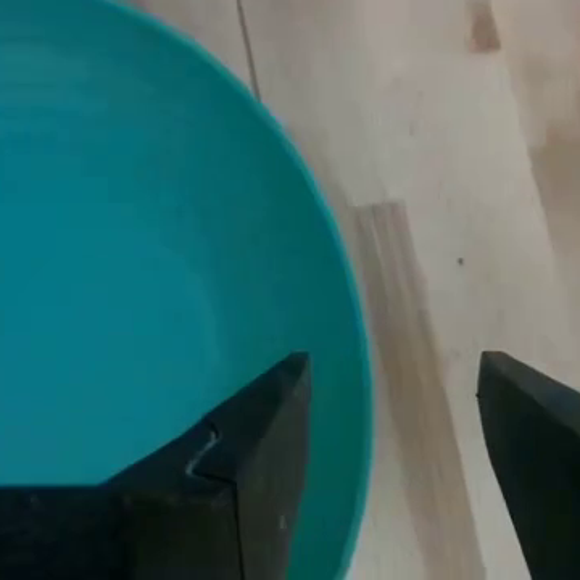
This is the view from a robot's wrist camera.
> Across and up/down, how far is the teal plate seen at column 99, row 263 from where the TCP is pointing? Reply in plain English.
10.0 cm to the left and 0.1 cm up in the gripper's frame.
> How far forward of the tool tip is the teal plate, along the tool axis? Reply in plain English.
About 7.2 cm.
